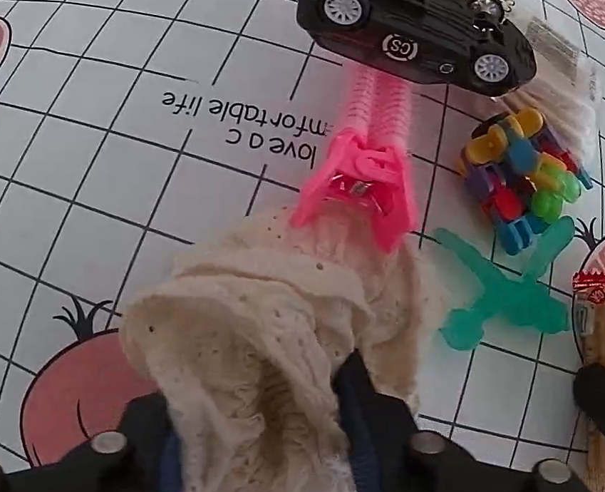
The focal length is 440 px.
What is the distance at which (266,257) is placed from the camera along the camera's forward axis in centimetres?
9.6

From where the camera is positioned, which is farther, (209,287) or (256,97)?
(256,97)

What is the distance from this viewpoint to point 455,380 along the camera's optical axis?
145 millimetres

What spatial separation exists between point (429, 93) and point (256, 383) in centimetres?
14.1

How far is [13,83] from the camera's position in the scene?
147 mm

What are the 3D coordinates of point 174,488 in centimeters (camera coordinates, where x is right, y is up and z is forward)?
(-2.5, -4.9, 7.6)

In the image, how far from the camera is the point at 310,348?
0.091 metres

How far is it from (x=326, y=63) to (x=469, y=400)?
0.142 meters

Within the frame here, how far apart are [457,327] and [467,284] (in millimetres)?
16

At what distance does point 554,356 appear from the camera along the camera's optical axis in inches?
6.04

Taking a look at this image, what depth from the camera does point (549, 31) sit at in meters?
0.155

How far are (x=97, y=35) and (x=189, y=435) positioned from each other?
164 millimetres

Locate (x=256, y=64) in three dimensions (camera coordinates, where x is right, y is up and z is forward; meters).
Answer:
(-0.018, 0.073, 0.165)

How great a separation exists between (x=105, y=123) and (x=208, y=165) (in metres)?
0.045

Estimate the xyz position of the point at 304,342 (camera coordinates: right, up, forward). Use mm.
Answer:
(1, -20, 91)

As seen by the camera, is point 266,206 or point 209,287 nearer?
point 209,287

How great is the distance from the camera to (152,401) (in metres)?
0.089

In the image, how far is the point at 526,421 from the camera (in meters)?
0.145

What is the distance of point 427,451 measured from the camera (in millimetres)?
76

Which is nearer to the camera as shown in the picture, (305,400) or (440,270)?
(305,400)

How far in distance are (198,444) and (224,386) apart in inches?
0.56
